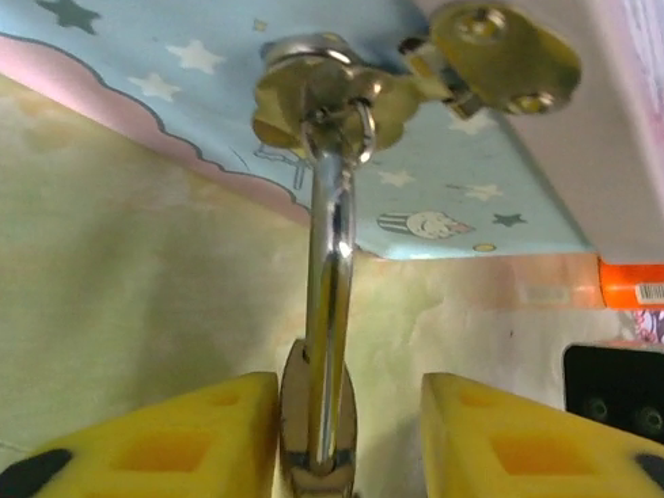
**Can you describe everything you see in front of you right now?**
Two yellow gripper fingers reach in from the bottom of the view, with a shiny metal rod-like piece between them that hangs from gold-coloured hardware. Behind it is a light blue surface printed with stars and edged with a pink scalloped border, above a pale yellowish-green surface. On the right there is a bright orange item with a barcode and part of a black object.

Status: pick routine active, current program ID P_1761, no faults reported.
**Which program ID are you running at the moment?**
I'm running program P_1761.

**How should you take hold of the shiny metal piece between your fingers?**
Close gently around its shaft and avoid yanking it, since it looks attached to the gold-coloured hardware.

**Before grasping the point @ (181, 10), what lateral and vertical alignment move is needed, in m?**
Adjust 0.018 meters left and 0.062 meters up.

